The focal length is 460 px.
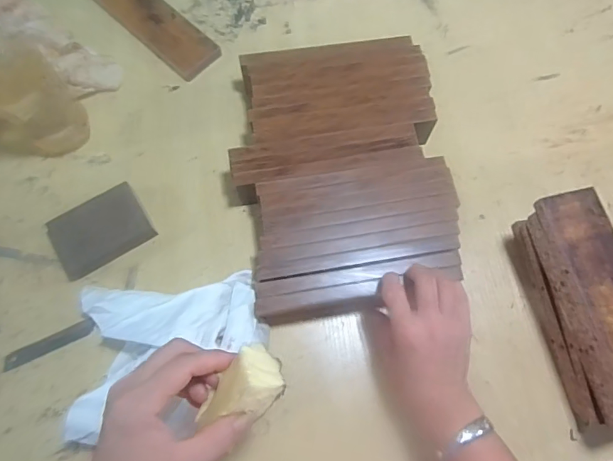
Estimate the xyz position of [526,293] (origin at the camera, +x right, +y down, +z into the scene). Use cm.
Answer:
(25.6, 7.3, 53.1)

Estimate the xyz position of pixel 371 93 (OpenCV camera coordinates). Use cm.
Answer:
(7.6, -16.0, 53.6)

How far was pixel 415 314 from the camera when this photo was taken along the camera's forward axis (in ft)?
1.386

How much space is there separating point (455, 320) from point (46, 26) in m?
0.621

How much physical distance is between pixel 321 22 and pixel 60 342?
1.718 ft

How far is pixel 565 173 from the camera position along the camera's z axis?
22.87 inches

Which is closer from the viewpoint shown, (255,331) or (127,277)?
(255,331)

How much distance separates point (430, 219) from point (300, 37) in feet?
1.080

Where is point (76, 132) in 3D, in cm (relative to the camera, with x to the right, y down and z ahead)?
(-27.7, -11.9, 57.1)

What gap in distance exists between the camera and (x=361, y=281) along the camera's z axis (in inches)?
19.38

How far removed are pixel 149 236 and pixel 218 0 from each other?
0.357m

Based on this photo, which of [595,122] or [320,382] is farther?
[595,122]

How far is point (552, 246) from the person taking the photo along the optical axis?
17.70 inches

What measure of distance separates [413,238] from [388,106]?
0.160 m

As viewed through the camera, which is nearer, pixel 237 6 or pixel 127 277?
pixel 127 277

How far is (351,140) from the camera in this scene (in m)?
0.516

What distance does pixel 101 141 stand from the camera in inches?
23.39

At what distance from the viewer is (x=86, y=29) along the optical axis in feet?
2.077

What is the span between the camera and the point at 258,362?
0.335 metres

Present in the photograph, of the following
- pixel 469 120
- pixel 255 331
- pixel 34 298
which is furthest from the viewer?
pixel 469 120

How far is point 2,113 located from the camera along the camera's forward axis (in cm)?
51.1

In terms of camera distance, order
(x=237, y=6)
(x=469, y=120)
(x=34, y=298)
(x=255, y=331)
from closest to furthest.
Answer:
1. (x=255, y=331)
2. (x=34, y=298)
3. (x=469, y=120)
4. (x=237, y=6)

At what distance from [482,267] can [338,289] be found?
7.21 inches
